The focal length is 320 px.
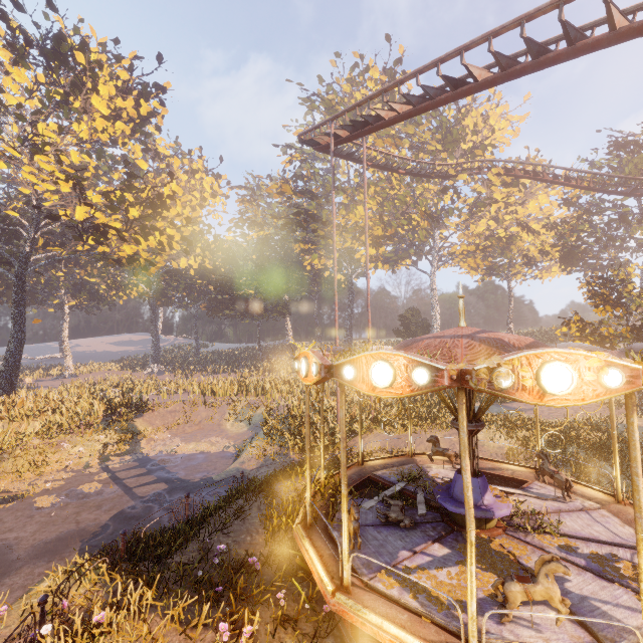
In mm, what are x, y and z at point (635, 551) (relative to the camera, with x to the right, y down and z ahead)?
(5947, 4349, 6090)

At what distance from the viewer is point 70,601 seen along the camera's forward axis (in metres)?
6.73

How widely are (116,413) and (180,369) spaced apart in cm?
3012

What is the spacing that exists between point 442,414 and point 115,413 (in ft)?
65.2

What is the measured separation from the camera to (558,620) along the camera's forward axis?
4.34m

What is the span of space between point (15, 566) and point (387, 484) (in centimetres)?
1024

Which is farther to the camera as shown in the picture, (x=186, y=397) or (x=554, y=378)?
(x=186, y=397)

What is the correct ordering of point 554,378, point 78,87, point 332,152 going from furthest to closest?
point 78,87 → point 332,152 → point 554,378

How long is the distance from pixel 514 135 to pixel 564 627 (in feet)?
176

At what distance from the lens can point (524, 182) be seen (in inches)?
1470

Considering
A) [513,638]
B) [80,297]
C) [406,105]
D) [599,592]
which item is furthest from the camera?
[80,297]

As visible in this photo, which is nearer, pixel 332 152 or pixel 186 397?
pixel 332 152

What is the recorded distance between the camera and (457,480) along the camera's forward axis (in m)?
7.29

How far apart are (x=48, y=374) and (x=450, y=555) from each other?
5776 centimetres

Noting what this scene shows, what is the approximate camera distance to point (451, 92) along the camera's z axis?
1183 cm

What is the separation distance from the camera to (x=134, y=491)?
12.8m

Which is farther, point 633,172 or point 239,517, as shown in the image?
point 633,172

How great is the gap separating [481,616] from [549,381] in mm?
3760

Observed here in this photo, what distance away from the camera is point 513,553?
6043mm

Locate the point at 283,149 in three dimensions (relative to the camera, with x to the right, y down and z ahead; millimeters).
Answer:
(-5603, -25625, 47812)

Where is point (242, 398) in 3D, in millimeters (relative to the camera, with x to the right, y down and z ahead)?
(-5773, 5625, 23531)

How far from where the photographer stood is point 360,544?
5898mm

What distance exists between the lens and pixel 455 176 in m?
34.2
